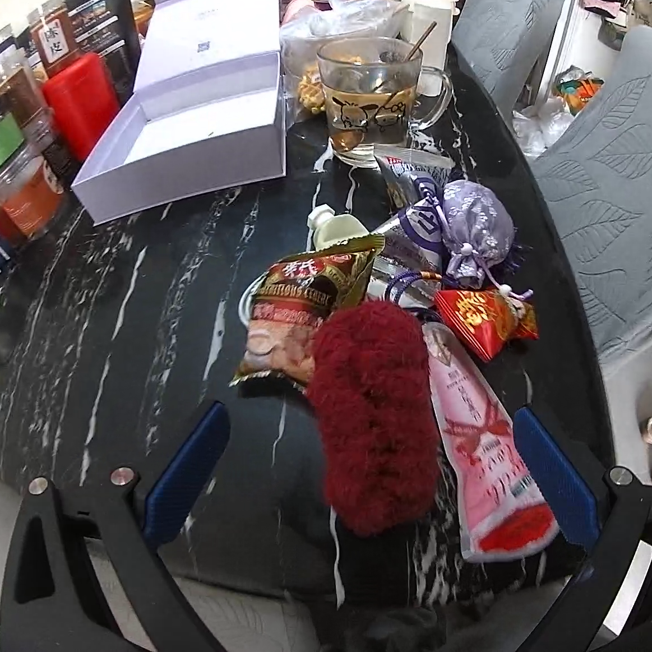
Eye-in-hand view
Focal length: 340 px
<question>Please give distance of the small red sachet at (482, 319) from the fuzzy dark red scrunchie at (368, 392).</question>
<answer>Roughly 3.4 inches.</answer>
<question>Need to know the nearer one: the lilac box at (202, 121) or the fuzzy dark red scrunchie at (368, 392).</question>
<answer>The fuzzy dark red scrunchie is closer.</answer>
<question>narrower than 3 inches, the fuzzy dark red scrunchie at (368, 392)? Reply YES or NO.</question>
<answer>YES</answer>
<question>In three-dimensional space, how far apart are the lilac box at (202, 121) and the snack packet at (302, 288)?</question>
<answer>Close to 13.4 inches.</answer>
